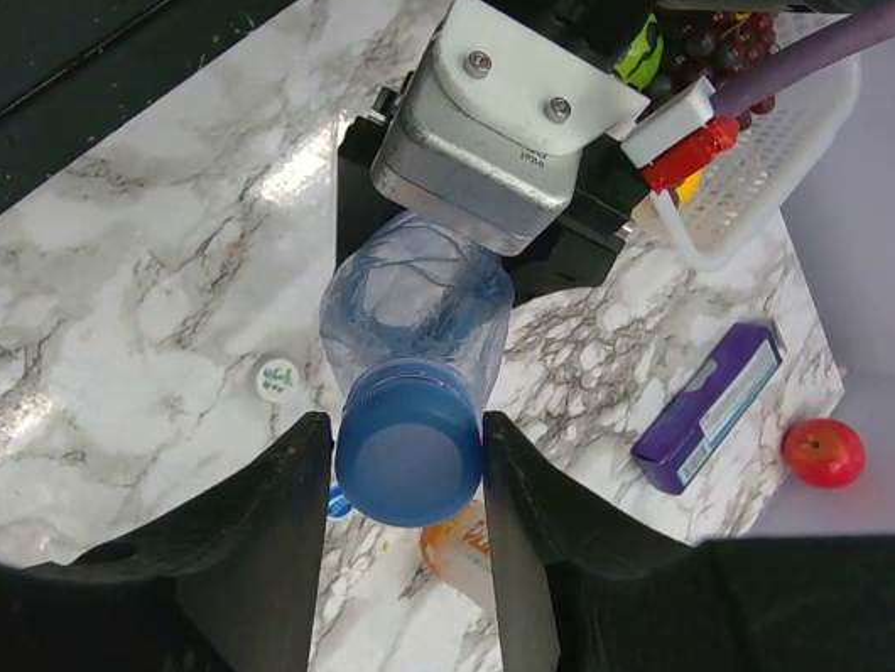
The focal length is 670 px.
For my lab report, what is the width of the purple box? 59 mm
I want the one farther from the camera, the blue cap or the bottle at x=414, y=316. the bottle
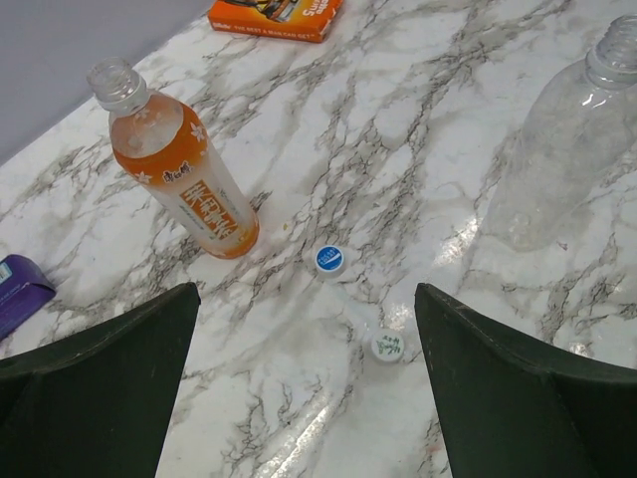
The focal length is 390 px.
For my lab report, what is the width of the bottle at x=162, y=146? 60 mm
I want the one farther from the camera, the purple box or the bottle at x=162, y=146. the purple box
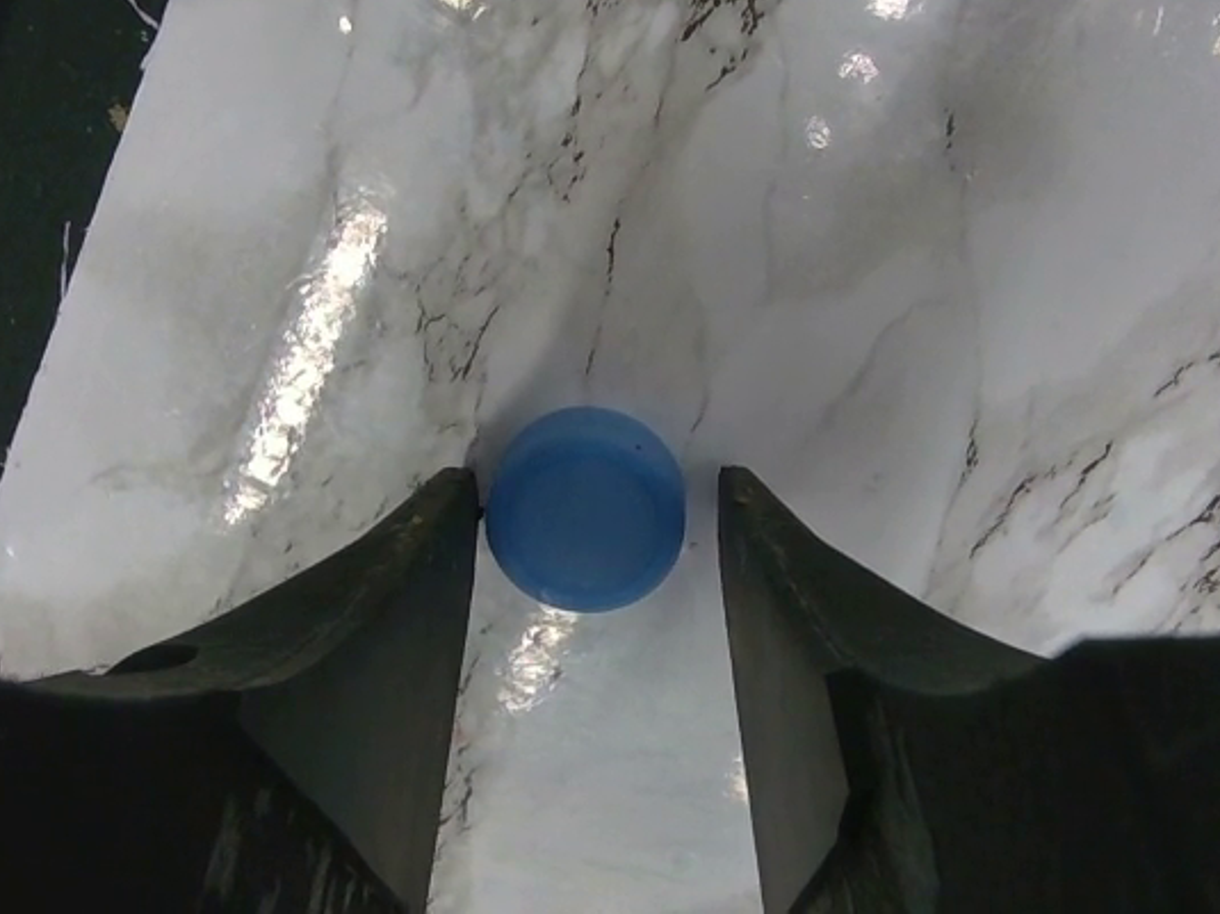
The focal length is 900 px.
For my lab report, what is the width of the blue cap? 31 mm
